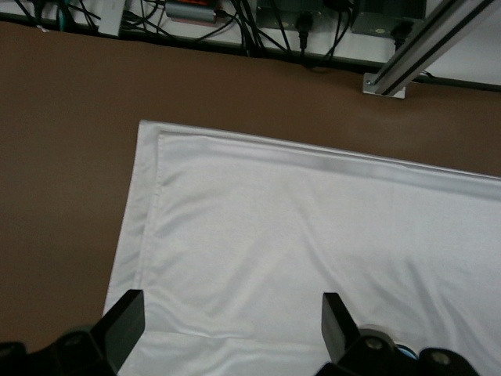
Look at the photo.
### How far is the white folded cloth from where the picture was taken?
Approximately 54.4 centimetres.

